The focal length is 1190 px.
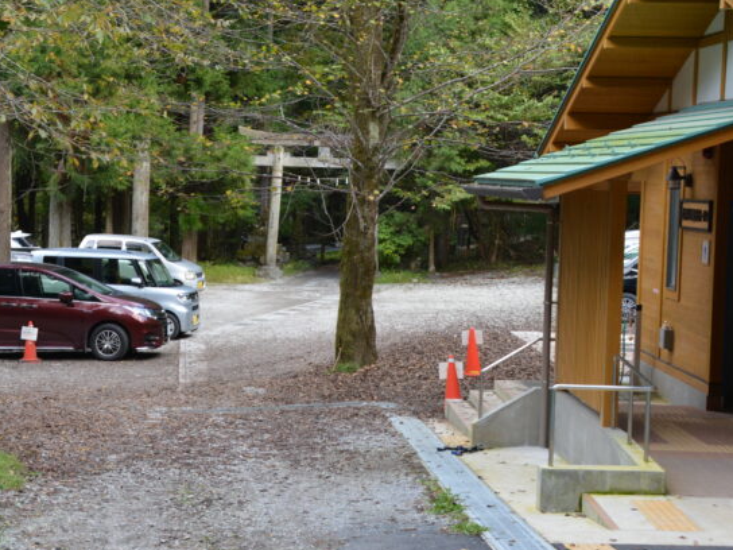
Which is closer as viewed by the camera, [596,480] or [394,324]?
[596,480]

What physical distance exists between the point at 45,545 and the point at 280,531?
1811 millimetres

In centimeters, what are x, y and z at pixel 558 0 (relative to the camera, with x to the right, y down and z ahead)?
(278, -399, 1757)

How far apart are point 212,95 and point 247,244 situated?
1126 cm

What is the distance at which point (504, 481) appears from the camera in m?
11.1

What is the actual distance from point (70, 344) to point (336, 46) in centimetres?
713

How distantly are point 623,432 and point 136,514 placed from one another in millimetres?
4541

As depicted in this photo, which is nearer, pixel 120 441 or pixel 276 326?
pixel 120 441

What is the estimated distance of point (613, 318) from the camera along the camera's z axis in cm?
1169

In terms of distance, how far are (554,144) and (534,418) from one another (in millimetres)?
3611

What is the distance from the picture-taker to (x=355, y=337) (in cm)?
1836

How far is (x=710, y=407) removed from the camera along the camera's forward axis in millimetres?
13404

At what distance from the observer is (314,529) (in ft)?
30.5

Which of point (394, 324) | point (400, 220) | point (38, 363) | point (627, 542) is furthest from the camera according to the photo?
point (400, 220)

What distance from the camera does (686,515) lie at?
9.21 m

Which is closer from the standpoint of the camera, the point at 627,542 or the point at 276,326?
the point at 627,542

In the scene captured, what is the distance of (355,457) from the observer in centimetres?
1217

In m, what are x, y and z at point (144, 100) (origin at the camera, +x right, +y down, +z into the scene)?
(-3.14, -2.48, 16.68)

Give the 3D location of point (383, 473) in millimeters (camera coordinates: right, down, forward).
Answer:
(153, 1888, 11420)

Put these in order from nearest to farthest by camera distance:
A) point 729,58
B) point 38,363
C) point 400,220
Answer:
point 729,58, point 38,363, point 400,220

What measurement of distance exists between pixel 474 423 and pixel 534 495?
7.95ft

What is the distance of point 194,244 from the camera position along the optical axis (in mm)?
40493

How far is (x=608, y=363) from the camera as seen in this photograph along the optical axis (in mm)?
11676
